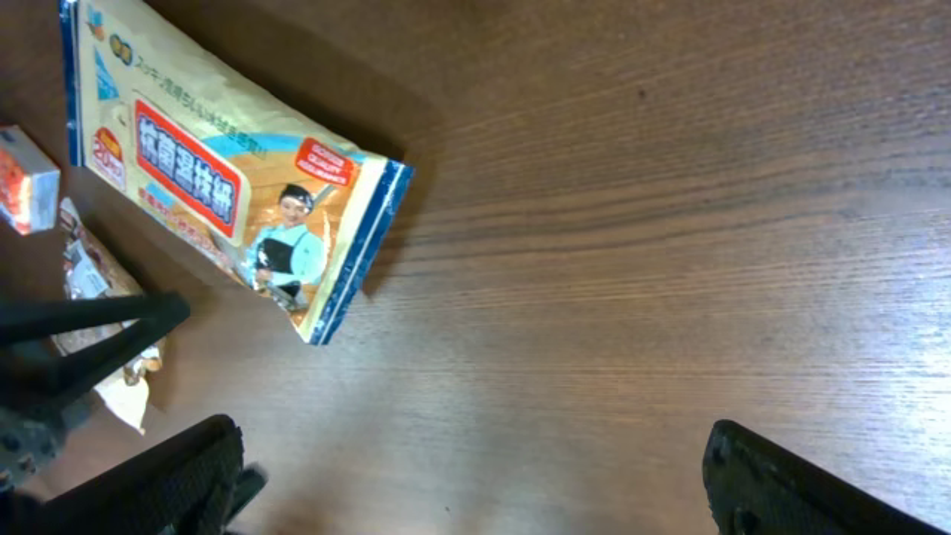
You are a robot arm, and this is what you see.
Prompt: Robot, how far forward along the tool axis is the packet at x=265, y=190 from your fingertips? Give it in centimeters. Number only.
Response: 17.2

Prompt: Should the TCP slide left or right to align with the packet at x=265, y=190?
Response: left

Prompt: The packet at x=265, y=190 relative to the end effector axis, up/down, as seen from the wrist camera? Give it in centimeters. Number only. Count up as positive.
Response: 0.3

